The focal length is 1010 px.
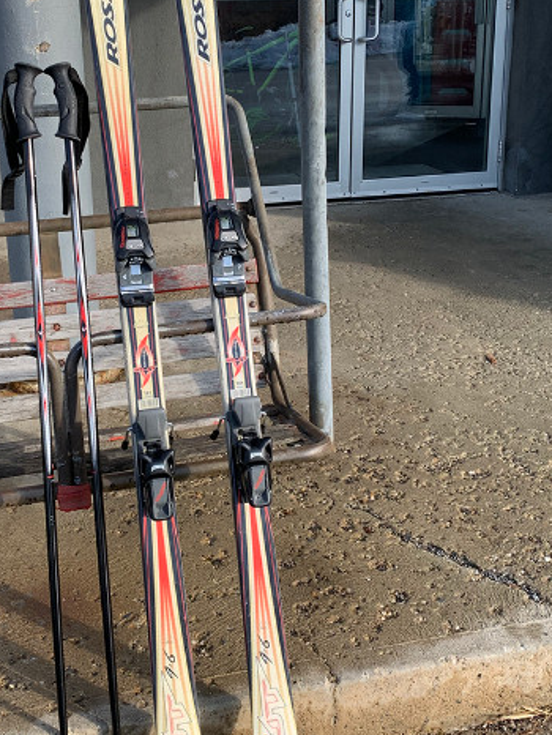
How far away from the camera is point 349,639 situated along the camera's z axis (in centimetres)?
261

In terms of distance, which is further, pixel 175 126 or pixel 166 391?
pixel 175 126

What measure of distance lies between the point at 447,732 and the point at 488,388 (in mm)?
1746

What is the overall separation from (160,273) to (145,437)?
1059mm

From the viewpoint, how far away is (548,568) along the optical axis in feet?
9.57

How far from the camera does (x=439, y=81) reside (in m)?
7.13

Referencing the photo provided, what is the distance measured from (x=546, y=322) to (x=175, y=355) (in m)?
2.29

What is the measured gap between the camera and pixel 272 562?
92.7 inches

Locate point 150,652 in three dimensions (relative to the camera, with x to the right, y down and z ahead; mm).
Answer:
(-283, 635, 2315)

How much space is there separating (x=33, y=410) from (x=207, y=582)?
2.32 feet

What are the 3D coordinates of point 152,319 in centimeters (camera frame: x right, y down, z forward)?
(-29, -11, 235)

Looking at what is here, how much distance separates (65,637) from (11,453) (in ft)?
1.72

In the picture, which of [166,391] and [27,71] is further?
[166,391]

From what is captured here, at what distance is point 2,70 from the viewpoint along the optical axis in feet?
11.9

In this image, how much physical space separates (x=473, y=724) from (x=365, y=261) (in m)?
3.47

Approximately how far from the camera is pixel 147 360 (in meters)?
2.36

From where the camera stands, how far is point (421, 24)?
6918mm

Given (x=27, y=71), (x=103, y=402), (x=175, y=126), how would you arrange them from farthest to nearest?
1. (x=175, y=126)
2. (x=103, y=402)
3. (x=27, y=71)

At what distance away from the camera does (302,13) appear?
2848mm

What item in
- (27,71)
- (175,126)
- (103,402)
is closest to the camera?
(27,71)

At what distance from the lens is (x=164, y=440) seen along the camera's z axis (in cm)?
228

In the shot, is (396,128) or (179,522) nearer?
(179,522)

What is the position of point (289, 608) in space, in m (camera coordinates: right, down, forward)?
(0.03, 0.63, 2.74)
